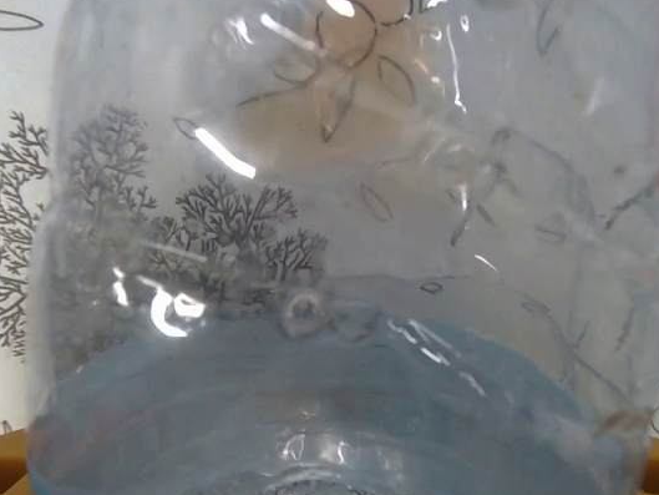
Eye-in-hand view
| depth to the spot at 628,344 (meters) | 0.10 |
| distance from the spot at 628,344 to the spot at 4,440 (meters) | 0.11 |
| the spot at 204,36 distance from viewpoint (meters) | 0.07 |
| the spot at 623,20 depth value (meters) | 0.08 |
| measured distance the spot at 476,26 to the spot at 25,112 (meters) | 0.07 |
| depth to the spot at 476,26 (meters) | 0.08 |
| the spot at 371,272 depth value (meters) | 0.09 |
